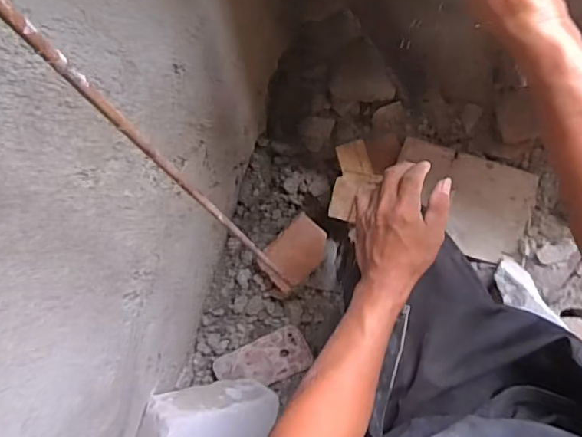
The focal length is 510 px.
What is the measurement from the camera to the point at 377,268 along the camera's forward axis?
0.499 meters

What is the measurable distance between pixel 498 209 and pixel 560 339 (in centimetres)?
32.8

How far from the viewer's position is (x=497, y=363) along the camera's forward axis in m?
0.489

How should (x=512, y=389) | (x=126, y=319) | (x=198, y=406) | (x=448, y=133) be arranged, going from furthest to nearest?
1. (x=448, y=133)
2. (x=198, y=406)
3. (x=126, y=319)
4. (x=512, y=389)

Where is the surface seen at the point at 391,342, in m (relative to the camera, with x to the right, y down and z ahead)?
(0.101, 0.125, 0.513)

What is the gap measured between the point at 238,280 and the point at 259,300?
0.049 metres

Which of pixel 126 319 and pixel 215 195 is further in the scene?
pixel 215 195

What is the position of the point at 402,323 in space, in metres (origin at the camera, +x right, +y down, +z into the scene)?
(0.111, 0.105, 0.508)

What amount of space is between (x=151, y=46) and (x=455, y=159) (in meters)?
0.485

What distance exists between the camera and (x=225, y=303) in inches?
33.42

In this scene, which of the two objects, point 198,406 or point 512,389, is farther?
point 198,406

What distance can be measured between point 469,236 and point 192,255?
1.374ft

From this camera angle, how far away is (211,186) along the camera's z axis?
0.706 meters

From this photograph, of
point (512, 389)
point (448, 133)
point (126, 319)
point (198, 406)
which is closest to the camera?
point (512, 389)

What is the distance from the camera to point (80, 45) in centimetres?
37.8

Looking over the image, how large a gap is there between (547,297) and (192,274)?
530 mm

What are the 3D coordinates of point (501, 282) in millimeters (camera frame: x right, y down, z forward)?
(302, 92, 723)

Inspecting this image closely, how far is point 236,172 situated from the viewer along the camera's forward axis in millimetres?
789

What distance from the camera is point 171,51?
1.637 ft

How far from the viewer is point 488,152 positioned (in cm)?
79.4

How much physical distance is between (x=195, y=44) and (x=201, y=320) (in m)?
0.466

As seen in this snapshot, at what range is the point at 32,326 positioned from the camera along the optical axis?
1.422 ft

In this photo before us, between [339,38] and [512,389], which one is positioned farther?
[339,38]
